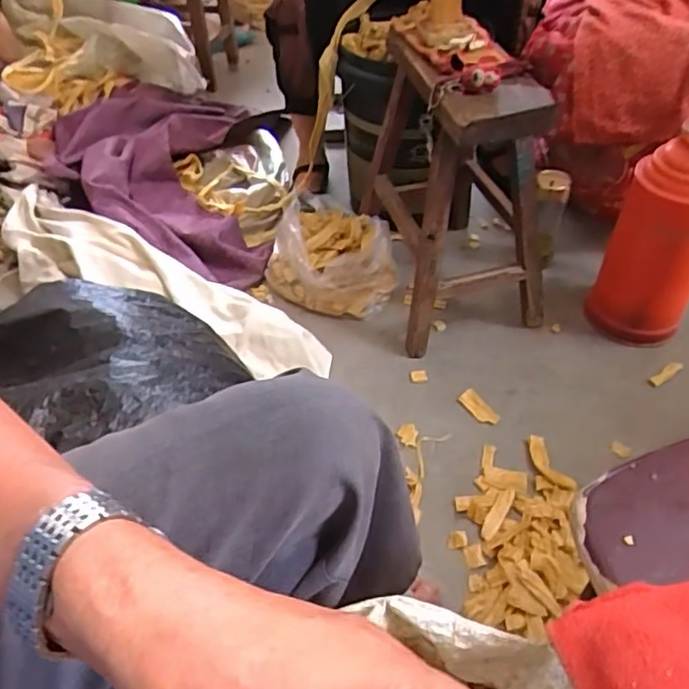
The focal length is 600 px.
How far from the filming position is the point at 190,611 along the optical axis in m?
0.19

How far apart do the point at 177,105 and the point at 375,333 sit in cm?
94.3

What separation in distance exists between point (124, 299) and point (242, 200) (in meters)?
0.59

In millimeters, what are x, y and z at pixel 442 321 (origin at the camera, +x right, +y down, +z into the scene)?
(186, -44, 1139)

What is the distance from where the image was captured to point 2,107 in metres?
1.58

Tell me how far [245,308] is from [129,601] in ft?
2.96

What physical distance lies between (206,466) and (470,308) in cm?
89.1

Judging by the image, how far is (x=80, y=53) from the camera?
1.73m

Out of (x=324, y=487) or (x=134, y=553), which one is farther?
(x=324, y=487)

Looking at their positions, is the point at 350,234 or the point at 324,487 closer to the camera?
the point at 324,487

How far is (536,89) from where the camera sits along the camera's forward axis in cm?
82.4

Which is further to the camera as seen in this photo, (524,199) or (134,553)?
(524,199)

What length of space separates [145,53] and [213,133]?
33.1cm

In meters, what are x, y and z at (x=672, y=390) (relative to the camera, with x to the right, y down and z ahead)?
(0.552, 0.077, 1.011)

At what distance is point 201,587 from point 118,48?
68.50 inches

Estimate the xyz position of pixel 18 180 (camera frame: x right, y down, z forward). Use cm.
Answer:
(-80.6, -40.7, 148.8)

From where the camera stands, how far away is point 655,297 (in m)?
1.01

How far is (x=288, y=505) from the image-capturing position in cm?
35.9

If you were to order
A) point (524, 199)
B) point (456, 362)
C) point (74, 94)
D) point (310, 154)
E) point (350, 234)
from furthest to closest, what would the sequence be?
point (74, 94) > point (310, 154) > point (350, 234) > point (456, 362) > point (524, 199)

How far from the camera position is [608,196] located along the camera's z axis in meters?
1.30

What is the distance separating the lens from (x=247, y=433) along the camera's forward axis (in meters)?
0.37

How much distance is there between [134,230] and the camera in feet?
4.01

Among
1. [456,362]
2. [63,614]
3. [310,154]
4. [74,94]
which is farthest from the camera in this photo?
[74,94]
